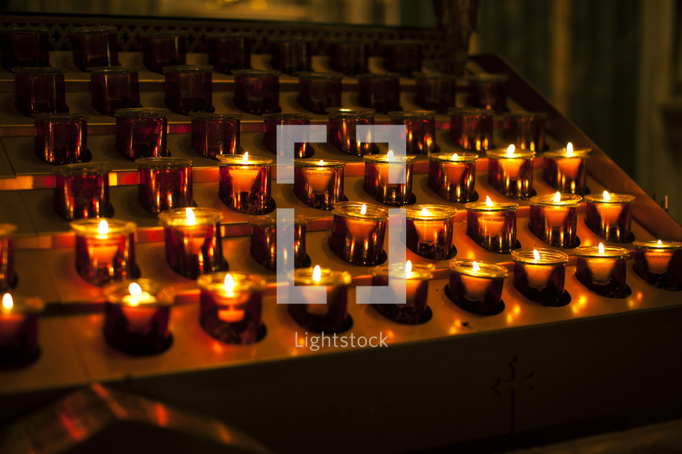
how far between the spot at pixel (x=464, y=387) and the lit votive candle located at (x=138, y=316)

It comes to 12.8 in.

Work out whether the spot at pixel (x=662, y=351) or the lit votive candle located at (x=138, y=316) is the more distant one.

The spot at pixel (x=662, y=351), by depth.

Let me know whether the spot at pixel (x=477, y=317) is farther from the camera than 20 in. Answer yes or no.

yes

Depth estimate for the spot at pixel (x=464, y=387), please.

Looks like 39.1 in.

Say how far the spot at pixel (x=662, y=351) is from the spot at pixel (x=477, y=317).

They're about 9.0 in apart.

Range to the spot at pixel (x=512, y=292)?

Roughly 42.6 in.

